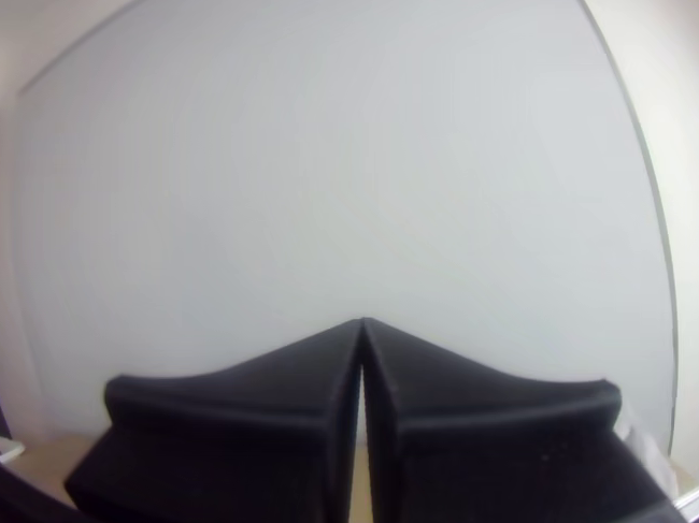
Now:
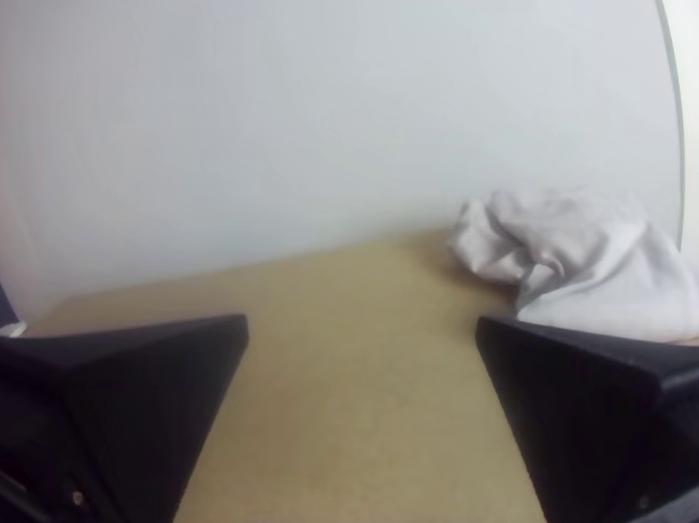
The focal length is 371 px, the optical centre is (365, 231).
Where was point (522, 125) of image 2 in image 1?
[521, 325]
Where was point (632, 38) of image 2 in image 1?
[626, 219]
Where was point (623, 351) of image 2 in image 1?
on the gripper
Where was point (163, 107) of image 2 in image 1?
[179, 285]
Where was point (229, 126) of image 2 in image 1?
[242, 317]
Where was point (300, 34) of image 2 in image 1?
[314, 238]
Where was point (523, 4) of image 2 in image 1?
[524, 206]
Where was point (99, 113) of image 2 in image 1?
[115, 271]
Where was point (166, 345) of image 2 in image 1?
on the gripper
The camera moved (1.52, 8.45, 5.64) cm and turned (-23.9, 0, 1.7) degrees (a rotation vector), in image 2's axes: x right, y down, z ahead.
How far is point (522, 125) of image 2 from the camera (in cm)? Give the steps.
Same point in image 1: (521, 325)
Lens distortion: too large to triangulate
Depth ≈ 59.7 cm
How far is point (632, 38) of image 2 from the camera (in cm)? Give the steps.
Same point in image 1: (626, 219)
Lens distortion: too large to triangulate
Depth ≈ 49.7 cm
